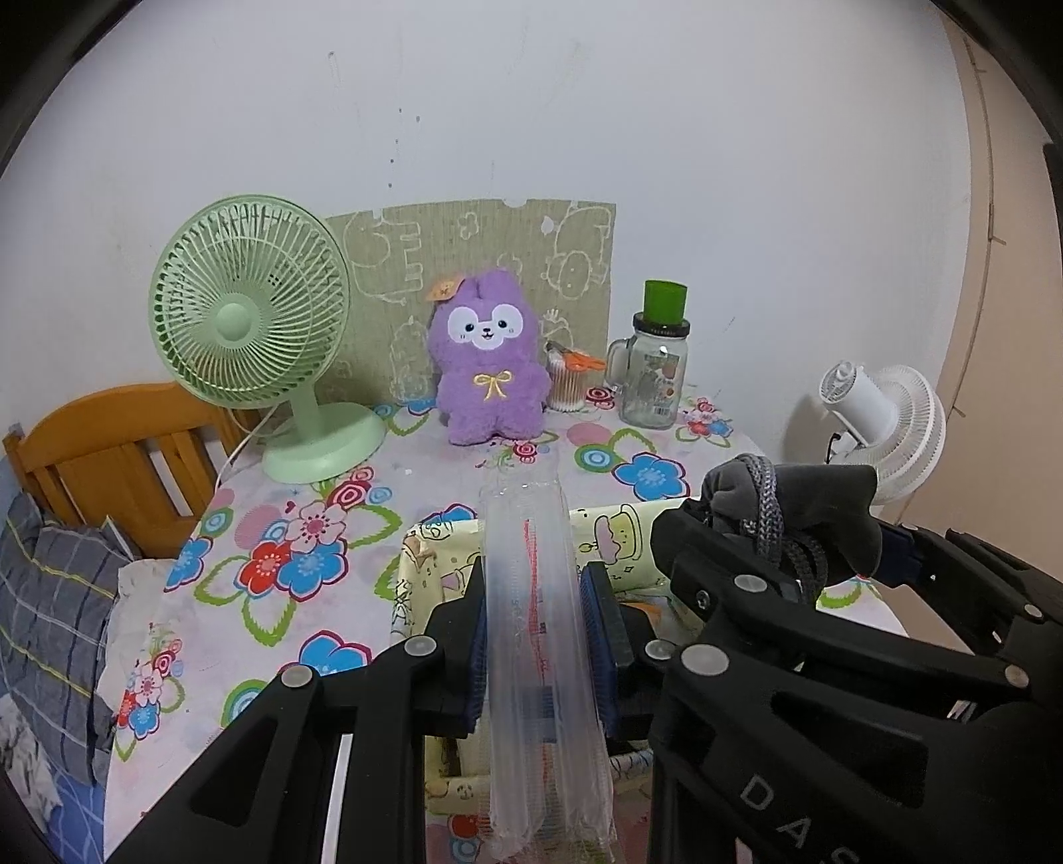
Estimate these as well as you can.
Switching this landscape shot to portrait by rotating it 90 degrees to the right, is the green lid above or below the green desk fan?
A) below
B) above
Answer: A)
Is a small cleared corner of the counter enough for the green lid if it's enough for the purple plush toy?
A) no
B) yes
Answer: B)
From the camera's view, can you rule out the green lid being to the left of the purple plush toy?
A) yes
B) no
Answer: A)
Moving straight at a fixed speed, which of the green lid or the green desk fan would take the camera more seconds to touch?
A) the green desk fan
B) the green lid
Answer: B)
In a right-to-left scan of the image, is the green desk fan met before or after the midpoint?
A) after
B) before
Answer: A)
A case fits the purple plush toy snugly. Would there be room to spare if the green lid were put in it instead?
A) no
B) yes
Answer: B)
